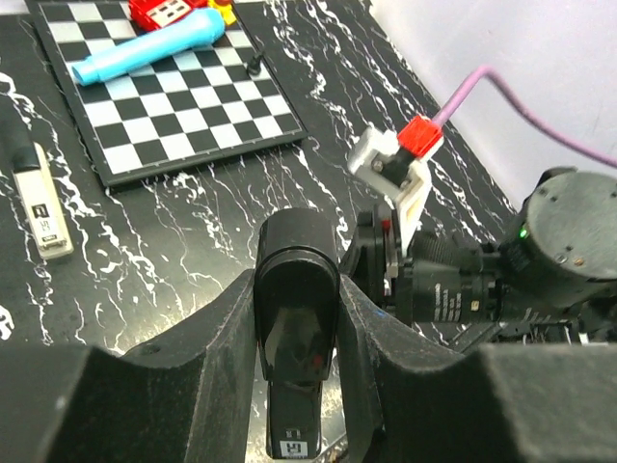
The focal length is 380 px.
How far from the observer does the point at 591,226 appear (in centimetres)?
18.6

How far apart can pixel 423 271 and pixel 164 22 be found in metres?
0.554

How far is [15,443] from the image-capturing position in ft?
0.095

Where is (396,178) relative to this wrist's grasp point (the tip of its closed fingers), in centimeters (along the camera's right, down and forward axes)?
(5.7, -5.0, 6.8)

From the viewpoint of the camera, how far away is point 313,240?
12.3 cm

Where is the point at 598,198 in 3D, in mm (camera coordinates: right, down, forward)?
(150, -18, 189)

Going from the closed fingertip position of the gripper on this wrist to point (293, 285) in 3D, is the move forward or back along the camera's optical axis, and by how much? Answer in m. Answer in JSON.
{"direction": "back", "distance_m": 0.030}

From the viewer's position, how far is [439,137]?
8.01 inches

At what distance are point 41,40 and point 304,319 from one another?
1.922 ft

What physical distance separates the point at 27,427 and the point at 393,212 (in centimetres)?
23.0

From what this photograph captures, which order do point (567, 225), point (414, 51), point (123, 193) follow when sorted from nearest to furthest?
1. point (567, 225)
2. point (123, 193)
3. point (414, 51)

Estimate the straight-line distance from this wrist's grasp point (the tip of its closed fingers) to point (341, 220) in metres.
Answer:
0.440

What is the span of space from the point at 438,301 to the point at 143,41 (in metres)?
0.511

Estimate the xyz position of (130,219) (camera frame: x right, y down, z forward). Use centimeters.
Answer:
(-21.1, -1.9, 46.4)

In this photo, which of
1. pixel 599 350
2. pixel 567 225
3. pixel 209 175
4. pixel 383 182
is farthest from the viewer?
pixel 209 175

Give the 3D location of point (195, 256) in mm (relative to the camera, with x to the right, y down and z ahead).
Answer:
(-134, 27, 475)

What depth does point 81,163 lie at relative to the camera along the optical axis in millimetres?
469

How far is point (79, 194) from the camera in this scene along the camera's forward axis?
453 mm

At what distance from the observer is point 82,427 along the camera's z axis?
0.112 feet

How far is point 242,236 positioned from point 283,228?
0.389 meters

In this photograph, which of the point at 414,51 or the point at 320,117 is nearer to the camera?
the point at 320,117

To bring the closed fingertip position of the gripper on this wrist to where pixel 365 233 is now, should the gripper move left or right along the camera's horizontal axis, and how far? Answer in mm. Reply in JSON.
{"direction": "right", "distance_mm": 44}

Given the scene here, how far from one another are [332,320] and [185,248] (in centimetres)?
38.0

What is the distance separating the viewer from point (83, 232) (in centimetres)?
43.7

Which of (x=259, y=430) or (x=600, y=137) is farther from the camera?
(x=600, y=137)

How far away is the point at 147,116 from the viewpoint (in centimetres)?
50.7

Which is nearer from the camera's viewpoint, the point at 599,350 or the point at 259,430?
the point at 599,350
